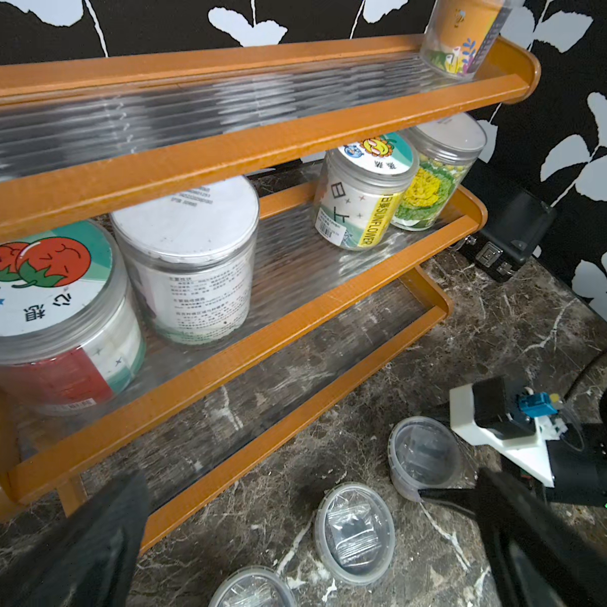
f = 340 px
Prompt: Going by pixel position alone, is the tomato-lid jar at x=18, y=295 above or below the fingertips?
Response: above

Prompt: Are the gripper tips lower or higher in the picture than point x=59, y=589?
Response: higher

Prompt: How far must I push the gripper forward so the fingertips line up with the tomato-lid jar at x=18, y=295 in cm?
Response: 8.0

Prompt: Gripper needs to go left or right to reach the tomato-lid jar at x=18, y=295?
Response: left

